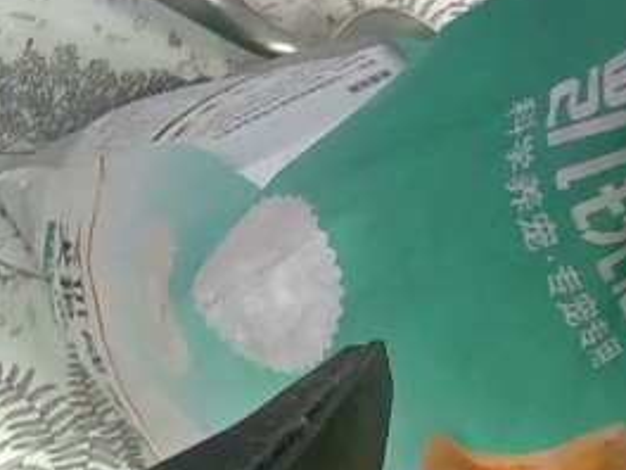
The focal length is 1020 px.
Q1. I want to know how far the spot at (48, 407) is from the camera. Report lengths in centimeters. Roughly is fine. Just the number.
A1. 44

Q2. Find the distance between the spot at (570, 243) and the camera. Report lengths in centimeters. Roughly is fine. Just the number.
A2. 18

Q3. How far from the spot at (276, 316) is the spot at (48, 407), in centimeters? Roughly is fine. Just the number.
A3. 23

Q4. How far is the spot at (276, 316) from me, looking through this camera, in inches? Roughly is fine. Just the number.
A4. 10

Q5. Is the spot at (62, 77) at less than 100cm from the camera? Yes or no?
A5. Yes.

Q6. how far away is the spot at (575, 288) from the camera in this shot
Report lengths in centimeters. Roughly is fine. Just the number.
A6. 18

